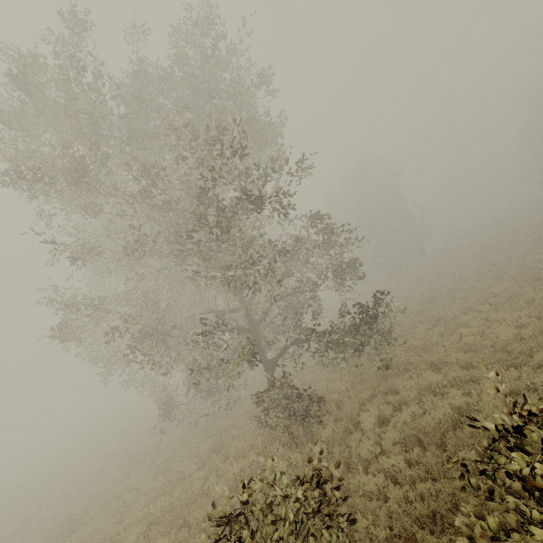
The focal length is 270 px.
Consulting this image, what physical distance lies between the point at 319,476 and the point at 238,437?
9.86m

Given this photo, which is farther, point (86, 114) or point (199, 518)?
point (86, 114)

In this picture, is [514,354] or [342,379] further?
[342,379]

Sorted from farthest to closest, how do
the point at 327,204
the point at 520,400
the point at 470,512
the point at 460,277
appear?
the point at 327,204 > the point at 460,277 > the point at 520,400 > the point at 470,512

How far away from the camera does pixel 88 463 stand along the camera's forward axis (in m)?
19.6

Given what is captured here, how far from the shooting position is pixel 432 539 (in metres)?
4.88

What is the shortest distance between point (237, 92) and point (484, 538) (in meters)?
13.7

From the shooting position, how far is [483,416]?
6855 millimetres

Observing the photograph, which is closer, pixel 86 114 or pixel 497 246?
pixel 86 114

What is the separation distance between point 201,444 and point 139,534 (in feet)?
14.0

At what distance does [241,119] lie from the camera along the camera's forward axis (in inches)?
260

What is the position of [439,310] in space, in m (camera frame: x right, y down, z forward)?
(9.84, 2.32, 15.95)

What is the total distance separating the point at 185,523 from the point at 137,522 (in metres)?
2.11

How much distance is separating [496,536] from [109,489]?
55.6ft

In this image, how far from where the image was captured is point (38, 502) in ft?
53.6

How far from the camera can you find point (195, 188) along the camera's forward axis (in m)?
8.78

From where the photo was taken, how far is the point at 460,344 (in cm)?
1103

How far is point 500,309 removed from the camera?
12703 mm

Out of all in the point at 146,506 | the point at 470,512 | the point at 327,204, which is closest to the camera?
the point at 470,512

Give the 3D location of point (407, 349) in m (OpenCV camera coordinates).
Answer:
(6.64, 3.83, 13.24)
